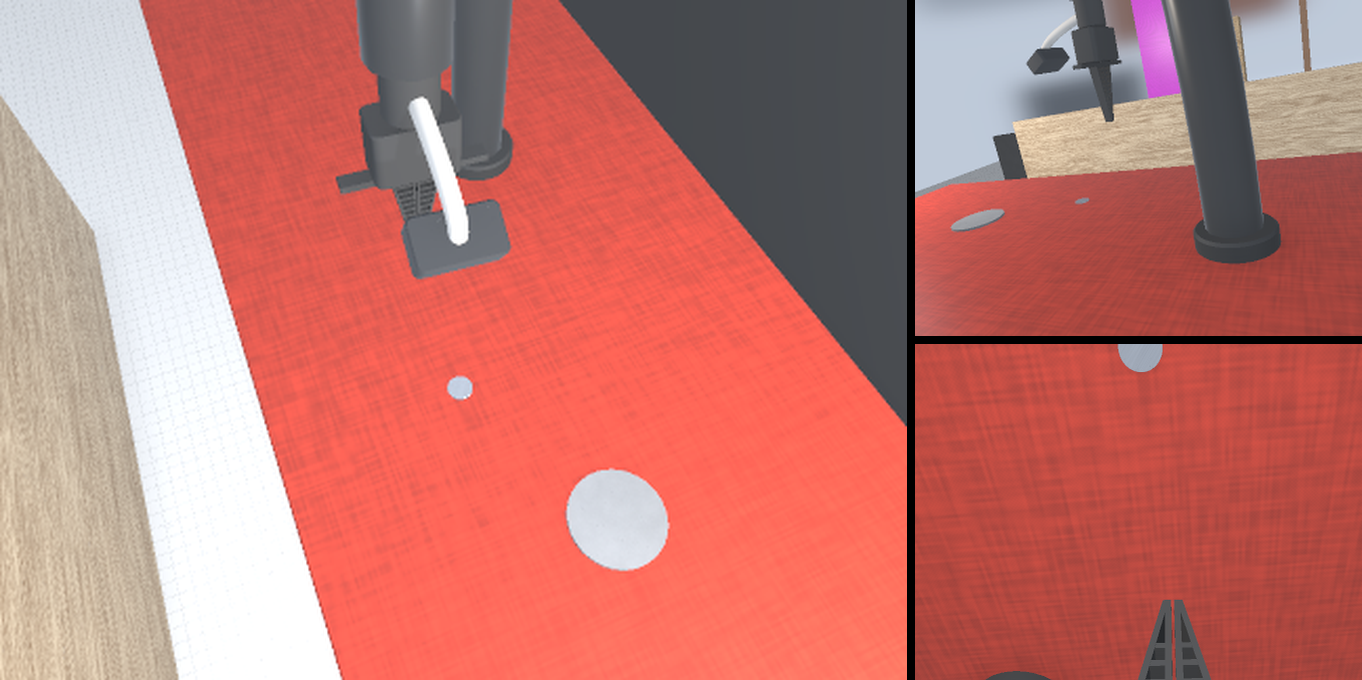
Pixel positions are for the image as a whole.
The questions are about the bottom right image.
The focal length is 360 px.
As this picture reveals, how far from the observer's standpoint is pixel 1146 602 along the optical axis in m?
0.291

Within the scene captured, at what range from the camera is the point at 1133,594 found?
0.288 metres

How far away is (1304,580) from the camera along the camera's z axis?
0.899ft

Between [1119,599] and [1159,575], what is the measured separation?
0.040 meters

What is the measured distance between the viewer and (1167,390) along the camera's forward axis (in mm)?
224

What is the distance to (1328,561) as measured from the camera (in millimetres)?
266

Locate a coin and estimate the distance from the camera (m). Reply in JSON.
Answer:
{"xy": [1140, 347], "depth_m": 0.214}

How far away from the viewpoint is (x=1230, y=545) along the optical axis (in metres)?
0.265

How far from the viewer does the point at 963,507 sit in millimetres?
265

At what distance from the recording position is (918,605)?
0.303 m

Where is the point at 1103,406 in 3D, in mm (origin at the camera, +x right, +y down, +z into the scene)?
(-21, -64, 231)

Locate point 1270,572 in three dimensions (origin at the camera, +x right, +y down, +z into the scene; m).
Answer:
(0.104, 0.048, 0.273)
